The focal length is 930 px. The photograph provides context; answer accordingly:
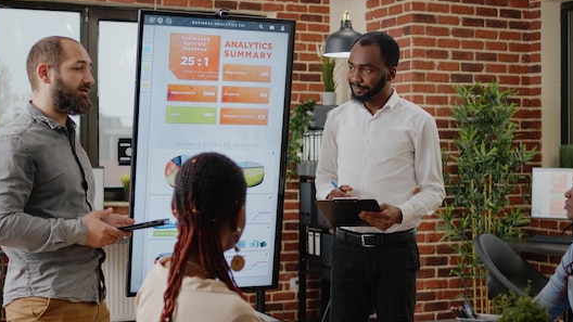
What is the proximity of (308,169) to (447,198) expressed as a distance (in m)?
1.20

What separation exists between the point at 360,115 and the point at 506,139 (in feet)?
7.88

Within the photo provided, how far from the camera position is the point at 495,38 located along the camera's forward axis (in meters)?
6.66

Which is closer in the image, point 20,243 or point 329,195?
point 20,243

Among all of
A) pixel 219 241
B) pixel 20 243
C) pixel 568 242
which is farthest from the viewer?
pixel 568 242

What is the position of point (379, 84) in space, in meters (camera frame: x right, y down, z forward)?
(0.39, -0.33, 3.97)

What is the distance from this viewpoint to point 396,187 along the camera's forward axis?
3.98 metres

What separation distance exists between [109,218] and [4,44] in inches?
168

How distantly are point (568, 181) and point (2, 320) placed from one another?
4.16 m

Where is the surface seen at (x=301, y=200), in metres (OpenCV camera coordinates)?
(0.12, 0.31, 7.36)

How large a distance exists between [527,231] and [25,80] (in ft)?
12.7

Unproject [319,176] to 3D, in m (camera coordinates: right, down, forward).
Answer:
(0.15, 0.07, 4.27)

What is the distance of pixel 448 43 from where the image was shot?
646 cm

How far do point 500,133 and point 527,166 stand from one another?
59 centimetres

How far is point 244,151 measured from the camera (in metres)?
3.68

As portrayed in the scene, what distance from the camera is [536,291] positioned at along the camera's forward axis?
208 inches

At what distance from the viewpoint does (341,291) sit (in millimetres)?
3898

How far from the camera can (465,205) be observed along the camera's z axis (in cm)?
625

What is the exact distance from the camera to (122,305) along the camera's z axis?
724cm

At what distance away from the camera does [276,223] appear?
12.3 ft

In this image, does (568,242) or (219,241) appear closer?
(219,241)

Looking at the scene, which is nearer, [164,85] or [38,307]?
[38,307]

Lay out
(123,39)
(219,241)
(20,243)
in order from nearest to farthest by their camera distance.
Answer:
1. (219,241)
2. (20,243)
3. (123,39)
